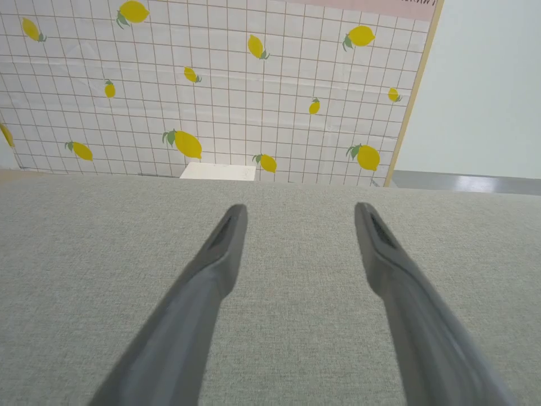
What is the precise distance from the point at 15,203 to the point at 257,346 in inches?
13.57

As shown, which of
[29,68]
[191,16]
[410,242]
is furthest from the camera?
[29,68]

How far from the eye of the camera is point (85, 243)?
0.276 metres

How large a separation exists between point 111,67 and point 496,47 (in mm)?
1242

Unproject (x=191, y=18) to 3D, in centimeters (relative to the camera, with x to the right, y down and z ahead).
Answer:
(-20.4, -47.6, 69.5)

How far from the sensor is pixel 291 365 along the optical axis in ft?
0.609

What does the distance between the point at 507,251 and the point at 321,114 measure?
641mm

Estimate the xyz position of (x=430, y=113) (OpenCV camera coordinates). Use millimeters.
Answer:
(611, -345, 993)

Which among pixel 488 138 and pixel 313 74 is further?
pixel 488 138

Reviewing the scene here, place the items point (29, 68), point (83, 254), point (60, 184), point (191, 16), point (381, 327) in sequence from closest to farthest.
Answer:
point (381, 327) → point (83, 254) → point (60, 184) → point (191, 16) → point (29, 68)

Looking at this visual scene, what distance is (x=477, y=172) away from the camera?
1.131 m

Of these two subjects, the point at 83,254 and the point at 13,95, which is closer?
the point at 83,254

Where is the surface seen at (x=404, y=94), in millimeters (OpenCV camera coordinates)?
(405, -329, 788)

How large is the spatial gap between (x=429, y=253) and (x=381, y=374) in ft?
0.498

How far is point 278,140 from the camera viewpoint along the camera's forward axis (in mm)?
879

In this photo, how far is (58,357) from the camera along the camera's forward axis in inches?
7.30

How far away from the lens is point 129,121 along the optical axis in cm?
85.3

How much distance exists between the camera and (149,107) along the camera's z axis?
2.720 feet

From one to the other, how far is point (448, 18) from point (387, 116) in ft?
1.306

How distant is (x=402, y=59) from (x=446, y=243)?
0.654m

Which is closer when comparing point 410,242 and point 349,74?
point 410,242

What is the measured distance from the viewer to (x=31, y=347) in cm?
19.0

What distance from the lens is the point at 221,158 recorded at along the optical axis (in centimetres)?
91.8
